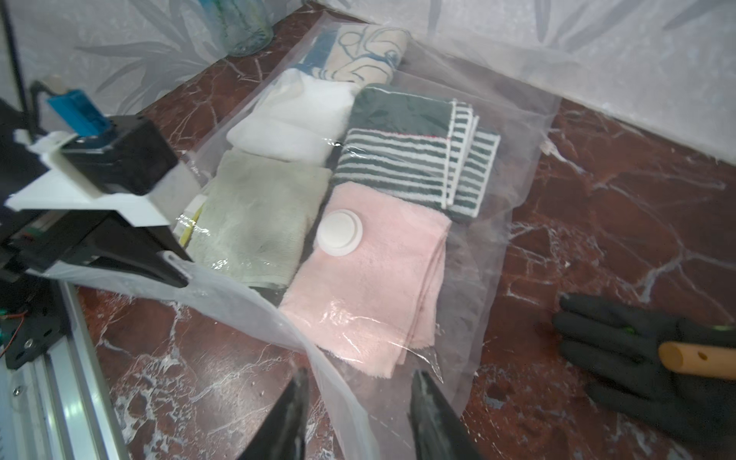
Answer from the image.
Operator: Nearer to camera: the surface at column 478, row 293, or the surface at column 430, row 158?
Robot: The surface at column 478, row 293.
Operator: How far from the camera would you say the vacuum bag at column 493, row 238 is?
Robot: 0.320 metres.
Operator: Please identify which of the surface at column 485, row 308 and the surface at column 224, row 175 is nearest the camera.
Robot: The surface at column 485, row 308.
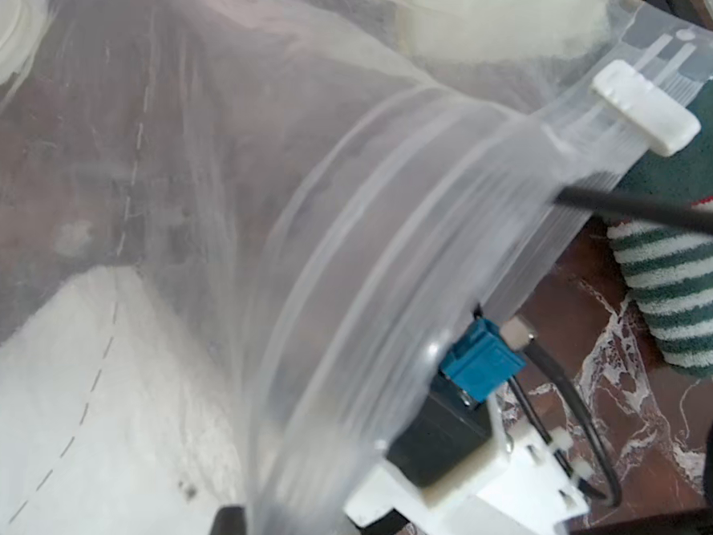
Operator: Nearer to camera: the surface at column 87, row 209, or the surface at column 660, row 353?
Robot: The surface at column 87, row 209.
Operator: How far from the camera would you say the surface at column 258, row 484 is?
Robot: 0.099 metres.
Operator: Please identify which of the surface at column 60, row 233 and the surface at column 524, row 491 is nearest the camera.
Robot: The surface at column 524, row 491.
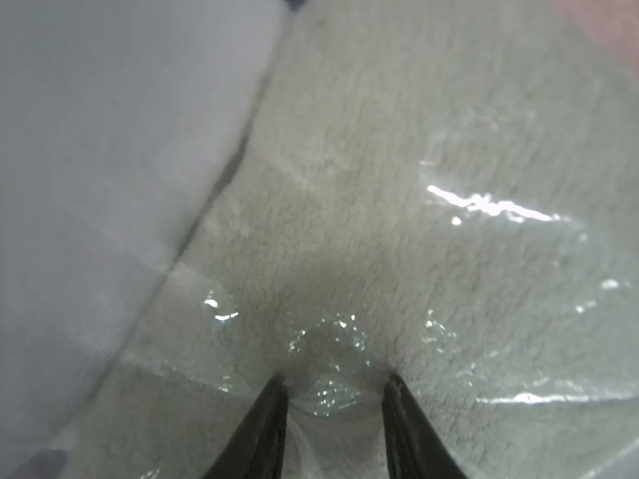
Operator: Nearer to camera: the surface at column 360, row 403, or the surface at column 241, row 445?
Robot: The surface at column 241, row 445.
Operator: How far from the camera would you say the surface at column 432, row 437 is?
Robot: 0.065 metres.
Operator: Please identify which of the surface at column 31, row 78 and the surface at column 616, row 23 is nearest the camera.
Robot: The surface at column 616, row 23.
